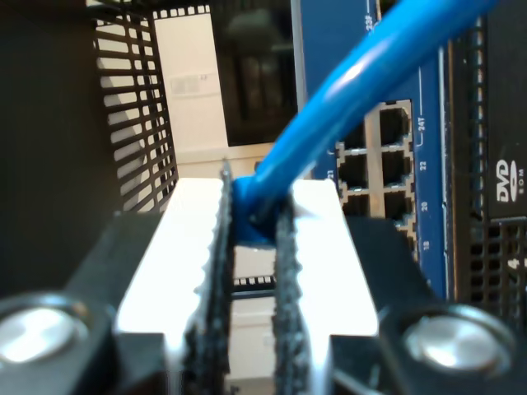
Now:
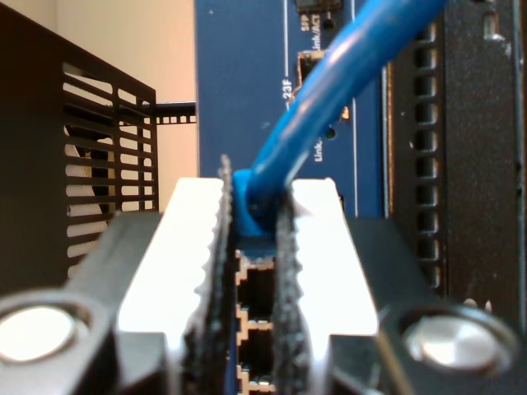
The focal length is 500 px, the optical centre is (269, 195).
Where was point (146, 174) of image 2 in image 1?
[151, 77]
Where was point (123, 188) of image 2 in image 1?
[141, 93]
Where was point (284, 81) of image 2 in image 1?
[366, 17]
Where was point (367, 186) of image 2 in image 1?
[428, 90]
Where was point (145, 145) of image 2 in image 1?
[146, 48]
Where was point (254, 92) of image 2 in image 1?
[344, 26]
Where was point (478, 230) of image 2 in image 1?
[508, 115]
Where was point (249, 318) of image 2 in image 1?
[348, 189]
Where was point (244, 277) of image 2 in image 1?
[344, 161]
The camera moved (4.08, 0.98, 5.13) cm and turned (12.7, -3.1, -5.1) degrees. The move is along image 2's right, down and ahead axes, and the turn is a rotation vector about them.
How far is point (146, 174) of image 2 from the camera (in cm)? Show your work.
Same point in image 1: (151, 77)
Lens distortion: small
Without the rotation = (151, 77) rotated by (-12.7, 3.1, 5.1) degrees = (188, 182)
Disparity in x = 188 − 146 = 42 px
Pixels from centre = 188 − 269 = -81 px
Depth = (focal length × move right − pixels from centre × move ahead) ÷ disparity = (500 × 4.08 − (-81) × 5.13) ÷ 42 = (2040 − (-415.53)) ÷ 42 = 2455.53 ÷ 42 = 58.5 cm
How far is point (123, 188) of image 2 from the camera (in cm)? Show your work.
Same point in image 1: (141, 93)
Lens distortion: small
Without the rotation = (141, 93) rotated by (-12.7, 3.1, 5.1) degrees = (176, 196)
Disparity in x = 176 − 123 = 53 px
Pixels from centre = 176 − 269 = -93 px
Depth = (focal length × move right − pixels from centre × move ahead) ÷ disparity = (500 × 4.08 − (-93) × 5.13) ÷ 53 = (2040 − (-477.09)) ÷ 53 = 2517.09 ÷ 53 = 47.5 cm
